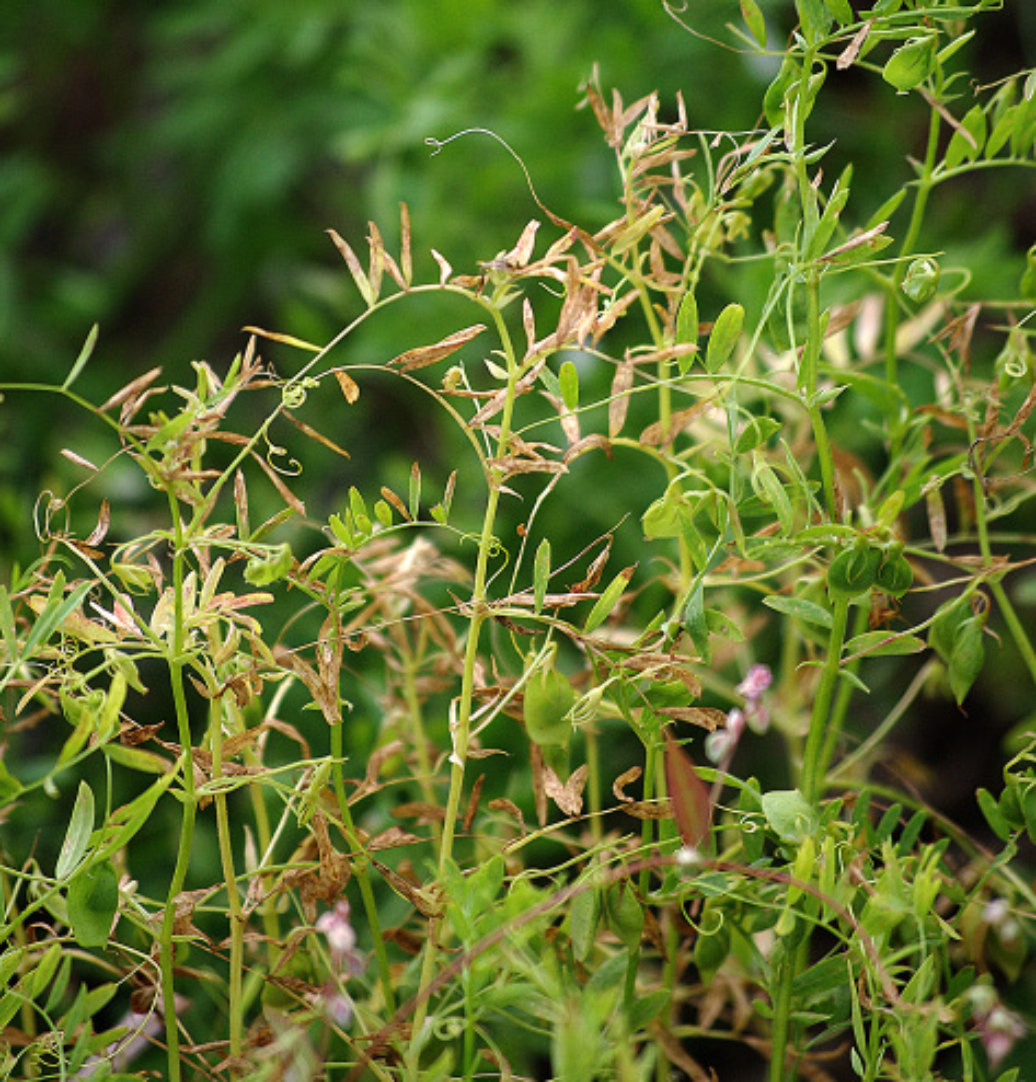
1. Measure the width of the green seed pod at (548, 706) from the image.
0.8 centimeters
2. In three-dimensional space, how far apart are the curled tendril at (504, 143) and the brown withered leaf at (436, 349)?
4.1 centimeters
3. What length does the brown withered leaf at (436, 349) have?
1.7 centimeters
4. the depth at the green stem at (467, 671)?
34.1 centimeters
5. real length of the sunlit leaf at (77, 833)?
1.7 centimeters
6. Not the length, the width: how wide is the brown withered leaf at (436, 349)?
0.3 centimeters
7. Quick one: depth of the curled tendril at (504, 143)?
33.7 centimeters
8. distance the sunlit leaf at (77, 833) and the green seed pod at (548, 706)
8.9 centimeters
